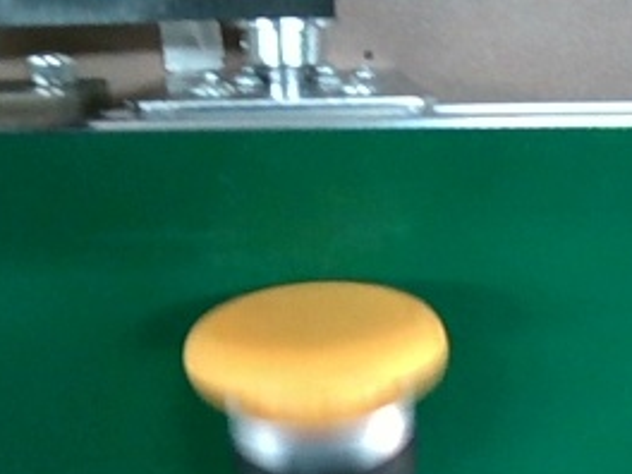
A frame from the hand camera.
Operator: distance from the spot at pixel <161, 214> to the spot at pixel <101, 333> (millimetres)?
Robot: Straight line: 23 mm.
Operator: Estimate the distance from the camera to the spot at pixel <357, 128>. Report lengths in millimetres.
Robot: About 150 mm from the camera.
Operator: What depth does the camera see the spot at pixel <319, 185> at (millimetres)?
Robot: The spot at pixel <319, 185> sits about 152 mm away.
